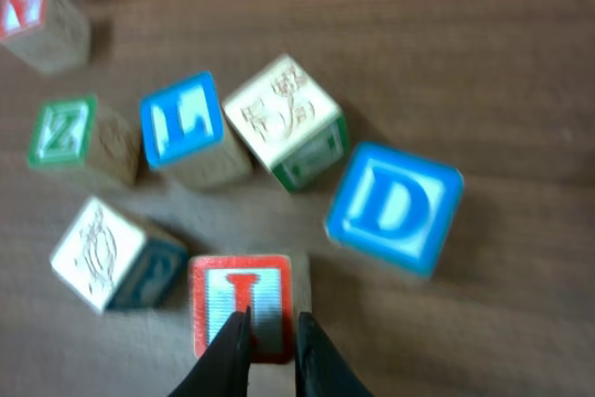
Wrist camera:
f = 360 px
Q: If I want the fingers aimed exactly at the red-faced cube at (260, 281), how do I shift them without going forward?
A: Left 3mm, then up 13mm.
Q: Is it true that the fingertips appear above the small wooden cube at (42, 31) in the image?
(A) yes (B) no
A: (B) no
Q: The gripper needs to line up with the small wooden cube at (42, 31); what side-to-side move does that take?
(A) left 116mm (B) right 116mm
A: (A) left 116mm
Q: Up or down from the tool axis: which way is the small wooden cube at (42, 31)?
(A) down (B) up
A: (B) up
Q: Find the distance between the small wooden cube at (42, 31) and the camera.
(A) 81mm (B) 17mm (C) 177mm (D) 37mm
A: (C) 177mm
